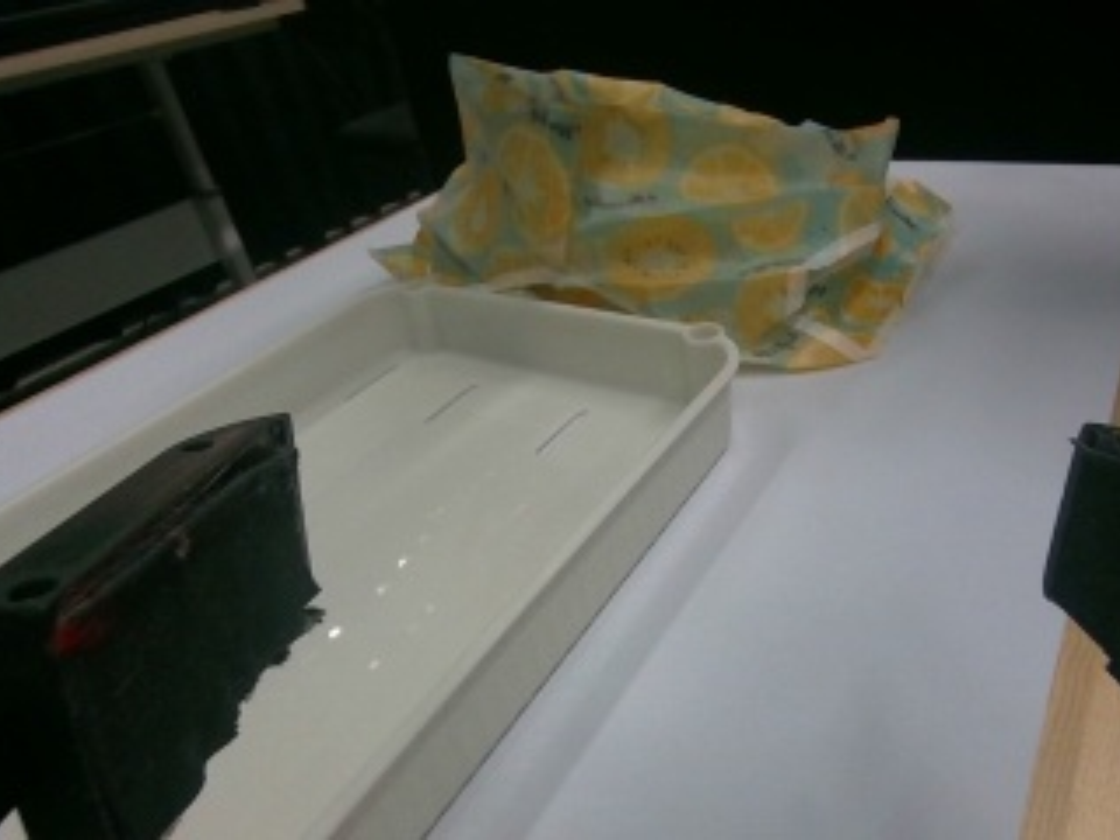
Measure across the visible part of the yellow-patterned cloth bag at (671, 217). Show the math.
Actual size: about 25.7 cm
Edge pixels: (447, 182), (931, 258)
Apparent size = sqrt((931 - 447)^2 + (258 - 182)^2) = 490 px
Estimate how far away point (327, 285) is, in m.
0.501
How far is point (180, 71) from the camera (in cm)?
156.7
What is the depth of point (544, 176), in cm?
34.0
